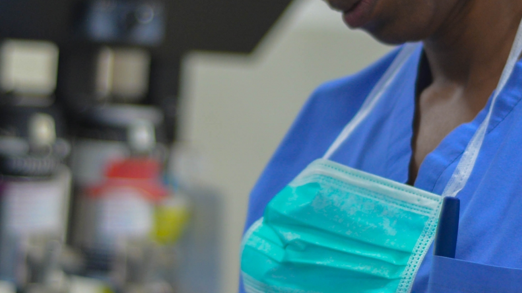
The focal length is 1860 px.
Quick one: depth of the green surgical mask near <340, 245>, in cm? 116.3 cm
